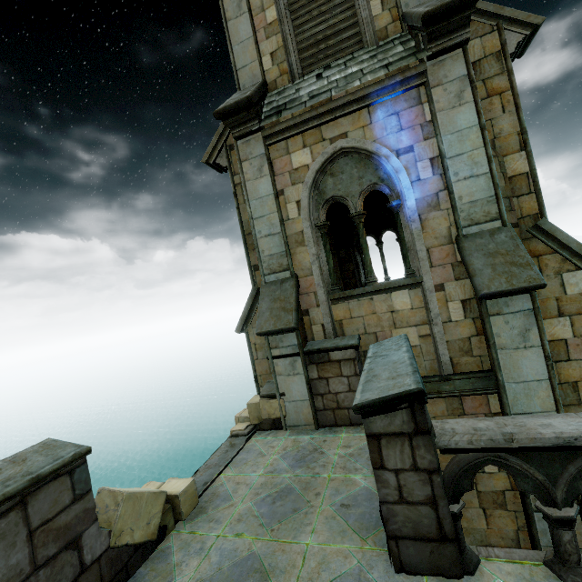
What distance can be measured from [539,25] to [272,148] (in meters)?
5.58

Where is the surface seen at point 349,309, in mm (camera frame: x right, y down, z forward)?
(1258, 400, 6242)

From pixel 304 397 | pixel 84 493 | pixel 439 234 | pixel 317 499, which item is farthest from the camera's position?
pixel 304 397

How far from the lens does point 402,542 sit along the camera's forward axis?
2.73 metres

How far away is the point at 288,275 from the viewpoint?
6.60m

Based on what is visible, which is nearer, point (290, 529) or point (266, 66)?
point (290, 529)

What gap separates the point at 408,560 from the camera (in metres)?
2.71

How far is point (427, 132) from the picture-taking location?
563cm

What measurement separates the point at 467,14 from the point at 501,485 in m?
8.39

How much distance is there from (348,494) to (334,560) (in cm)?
98

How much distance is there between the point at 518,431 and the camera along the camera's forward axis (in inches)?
97.9

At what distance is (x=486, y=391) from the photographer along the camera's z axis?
5.44 metres

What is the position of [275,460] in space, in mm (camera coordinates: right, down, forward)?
(-282, 3010, 5164)

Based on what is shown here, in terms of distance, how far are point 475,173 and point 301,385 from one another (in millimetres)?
5285

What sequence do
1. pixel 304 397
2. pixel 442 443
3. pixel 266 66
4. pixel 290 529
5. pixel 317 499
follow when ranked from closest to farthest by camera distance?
pixel 442 443
pixel 290 529
pixel 317 499
pixel 304 397
pixel 266 66

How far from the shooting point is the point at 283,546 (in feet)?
10.9

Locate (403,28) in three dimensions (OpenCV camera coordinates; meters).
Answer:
(2.44, -5.70, 6.32)

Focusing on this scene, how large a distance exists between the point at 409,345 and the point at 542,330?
2.37 meters

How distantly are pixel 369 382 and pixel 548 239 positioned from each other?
517 centimetres

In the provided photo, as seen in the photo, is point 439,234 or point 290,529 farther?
point 439,234

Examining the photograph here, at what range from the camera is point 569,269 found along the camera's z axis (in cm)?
560

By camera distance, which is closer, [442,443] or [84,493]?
[442,443]

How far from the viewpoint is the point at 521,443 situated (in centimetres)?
243
